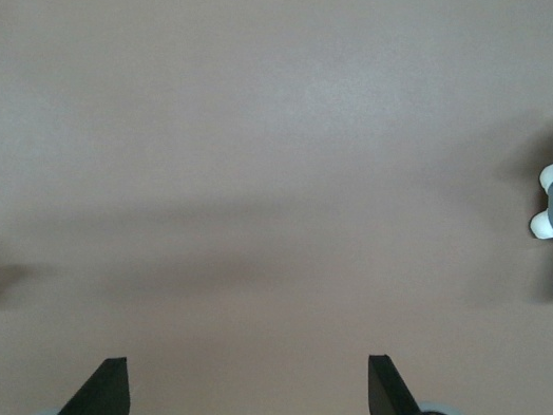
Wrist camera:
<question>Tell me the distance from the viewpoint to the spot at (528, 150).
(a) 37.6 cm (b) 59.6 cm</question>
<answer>(b)</answer>
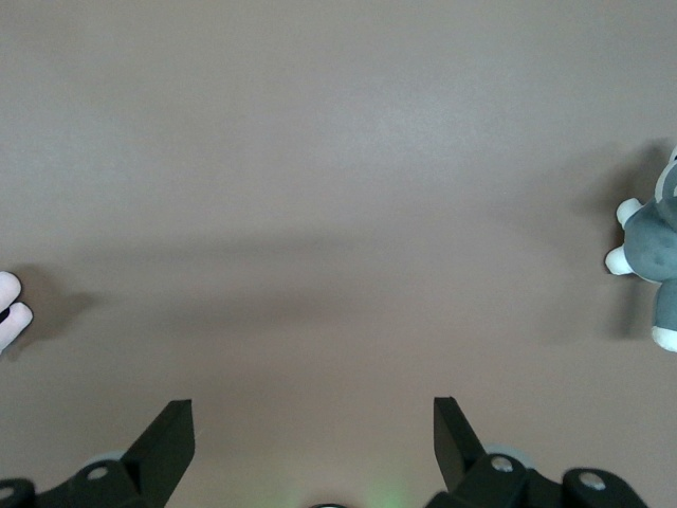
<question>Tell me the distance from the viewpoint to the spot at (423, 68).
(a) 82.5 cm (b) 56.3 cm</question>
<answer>(b)</answer>
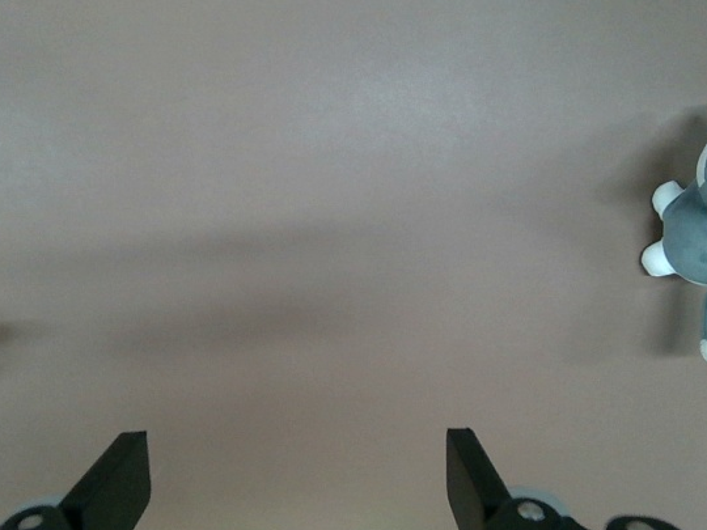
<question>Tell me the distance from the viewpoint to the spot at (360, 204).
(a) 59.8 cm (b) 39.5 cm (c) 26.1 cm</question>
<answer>(a)</answer>
